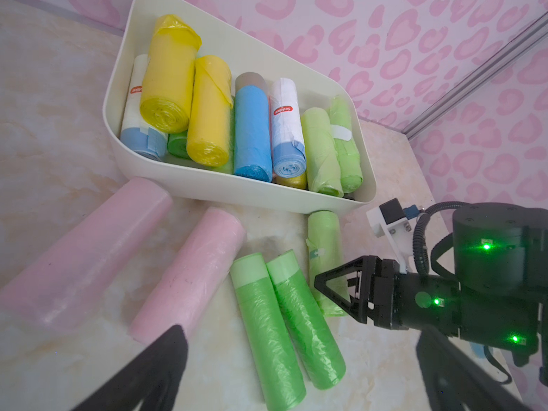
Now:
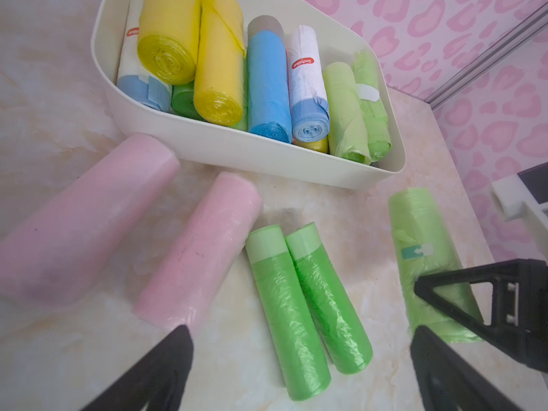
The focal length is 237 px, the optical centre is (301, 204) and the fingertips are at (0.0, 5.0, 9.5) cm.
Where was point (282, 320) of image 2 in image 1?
[261, 340]
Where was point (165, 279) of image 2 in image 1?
[157, 304]
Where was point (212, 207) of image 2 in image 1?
[200, 240]
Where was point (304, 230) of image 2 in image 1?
[283, 257]
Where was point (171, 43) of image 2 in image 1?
[168, 103]
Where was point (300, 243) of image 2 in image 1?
[279, 269]
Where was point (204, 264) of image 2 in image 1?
[192, 290]
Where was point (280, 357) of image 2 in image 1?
[260, 374]
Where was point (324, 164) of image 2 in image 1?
[301, 198]
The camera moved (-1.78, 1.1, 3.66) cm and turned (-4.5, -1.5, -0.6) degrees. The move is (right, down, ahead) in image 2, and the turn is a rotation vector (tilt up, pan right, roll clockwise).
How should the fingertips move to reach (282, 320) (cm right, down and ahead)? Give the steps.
Same point in image 1: (261, 340)
Lens distortion: small
Without the rotation = (261, 340) rotated by (4.5, 1.5, 0.6) degrees = (268, 315)
Shift in x = 268 - 282 = -14 px
Pixels from centre = 268 - 301 = -33 px
Depth = (focal length · move right - pixels from centre · move ahead) / shift = (237 · (-1.78) - (-33) · 3.66) / (-14) = (-421.86 - (-120.78)) / (-14) = -301.08 / (-14) = 21.5 cm
Right of the camera ≈ -1.8 cm
Down from the camera ≈ 10.0 cm
Offset = (right, down, depth) - fingertips = (-1.8, 10.0, 21.5) - (0.0, 5.0, 9.5) = (-1.8, 5.0, 12.0) cm
Would closing now pinch that exact spot? no
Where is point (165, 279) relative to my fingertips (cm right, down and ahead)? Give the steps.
Same point in image 1: (157, 304)
Lens distortion: small
Without the rotation = (157, 304) rotated by (4.5, 1.5, 0.6) degrees = (168, 280)
Shift in x = 168 - 165 = 3 px, too small to triangulate
Estimated depth ≈ 17.5 cm
Right of the camera ≈ -10.1 cm
Down from the camera ≈ 5.2 cm
Offset = (right, down, depth) - fingertips = (-10.1, 5.2, 17.5) - (0.0, 5.0, 9.5) = (-10.1, 0.2, 8.0) cm
Would closing now pinch that exact spot? no
